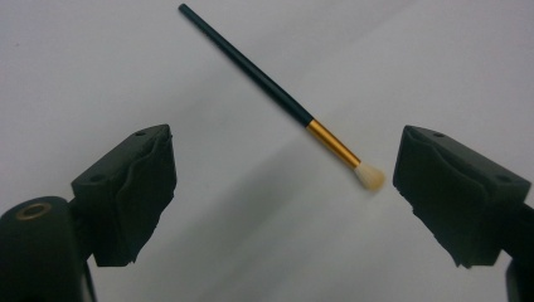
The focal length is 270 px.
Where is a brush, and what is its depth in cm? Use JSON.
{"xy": [369, 175], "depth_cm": 15.3}
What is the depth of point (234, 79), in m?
0.160
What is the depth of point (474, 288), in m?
0.149
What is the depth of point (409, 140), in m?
0.089
